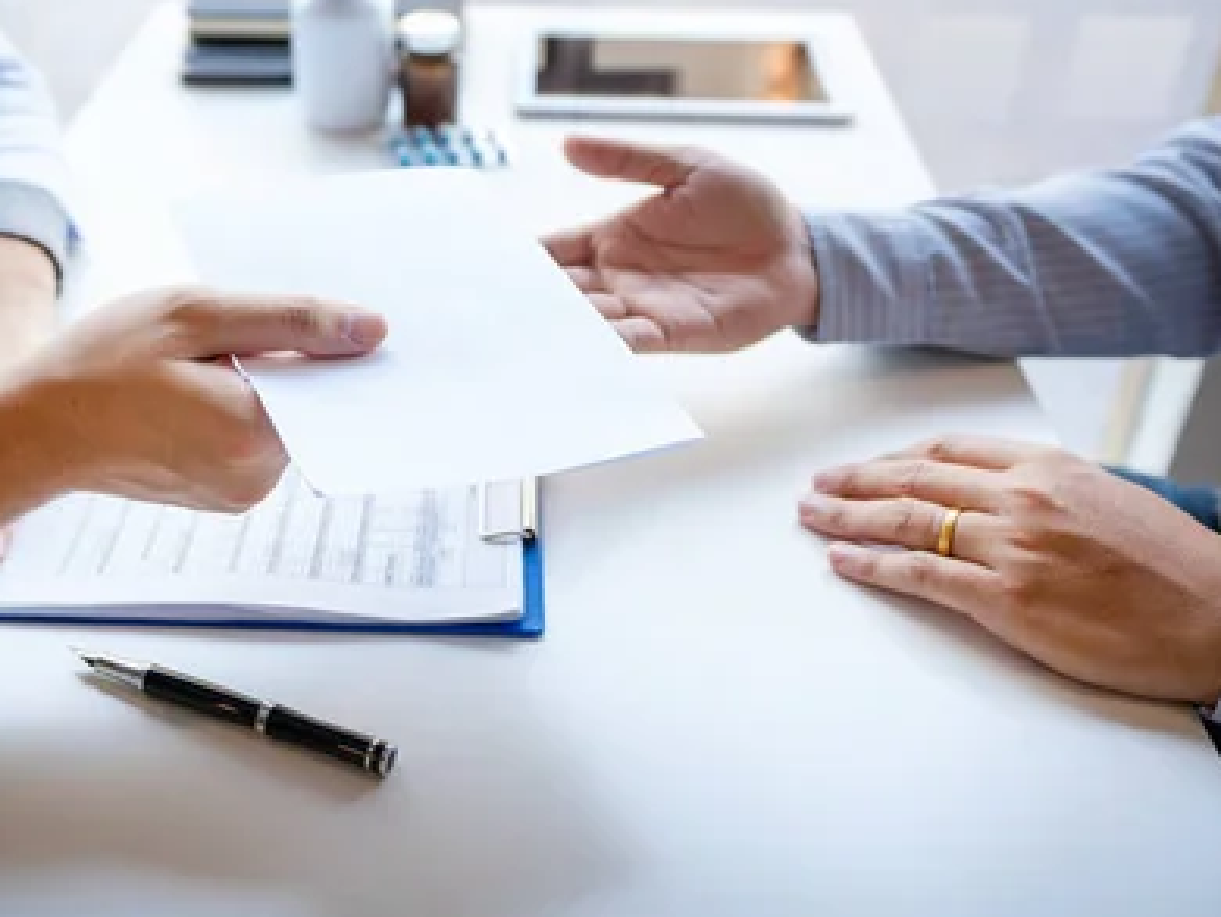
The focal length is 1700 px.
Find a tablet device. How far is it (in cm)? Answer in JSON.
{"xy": [674, 76], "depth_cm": 126.6}
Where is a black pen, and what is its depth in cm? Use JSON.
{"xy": [248, 712], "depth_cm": 69.8}
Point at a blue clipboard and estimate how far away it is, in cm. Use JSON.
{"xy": [327, 627], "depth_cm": 74.3}
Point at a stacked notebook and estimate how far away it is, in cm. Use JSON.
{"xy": [264, 10], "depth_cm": 129.3}
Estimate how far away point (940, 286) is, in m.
0.919
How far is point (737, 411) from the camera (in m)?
0.891
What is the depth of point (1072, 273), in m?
0.938
